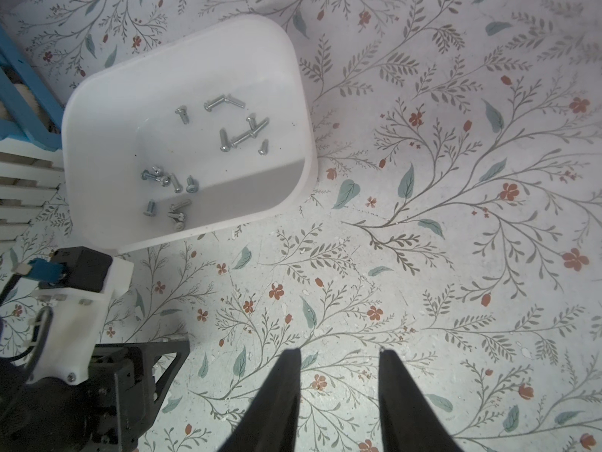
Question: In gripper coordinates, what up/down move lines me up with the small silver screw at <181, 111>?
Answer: You'd move 63 mm up.

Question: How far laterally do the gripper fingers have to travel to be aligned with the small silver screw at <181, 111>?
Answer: My estimate is 178 mm left.

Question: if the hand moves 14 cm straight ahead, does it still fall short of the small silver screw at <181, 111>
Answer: Yes.

